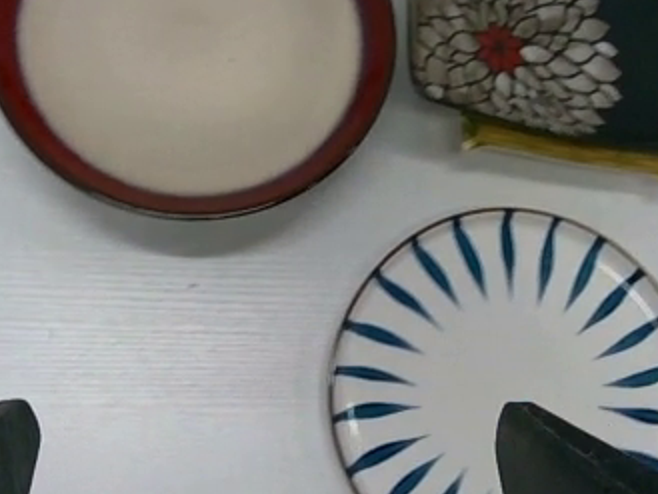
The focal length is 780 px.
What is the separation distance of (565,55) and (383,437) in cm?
22.4

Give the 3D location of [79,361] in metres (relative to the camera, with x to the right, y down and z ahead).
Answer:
(-0.124, 0.057, 0.380)

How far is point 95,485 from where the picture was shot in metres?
0.37

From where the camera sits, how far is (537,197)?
0.45 m

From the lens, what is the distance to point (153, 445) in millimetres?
375

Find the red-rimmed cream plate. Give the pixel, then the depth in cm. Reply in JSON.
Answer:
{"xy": [185, 25], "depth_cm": 40.8}

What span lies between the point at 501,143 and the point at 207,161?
15.5 centimetres

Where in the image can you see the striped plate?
(515, 389)

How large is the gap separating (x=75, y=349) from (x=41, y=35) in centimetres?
15.4

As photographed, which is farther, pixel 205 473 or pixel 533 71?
pixel 533 71

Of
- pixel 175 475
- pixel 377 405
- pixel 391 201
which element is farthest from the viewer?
pixel 391 201

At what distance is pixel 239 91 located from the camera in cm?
41.0

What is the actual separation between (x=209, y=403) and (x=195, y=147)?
12.8 centimetres

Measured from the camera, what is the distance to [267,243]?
412 mm

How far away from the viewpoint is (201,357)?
39.1 centimetres

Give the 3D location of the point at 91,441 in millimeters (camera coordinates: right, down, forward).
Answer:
(-117, 95, 371)

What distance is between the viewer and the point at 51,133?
367 millimetres

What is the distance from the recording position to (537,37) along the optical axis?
1.411 ft

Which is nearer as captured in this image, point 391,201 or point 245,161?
point 245,161
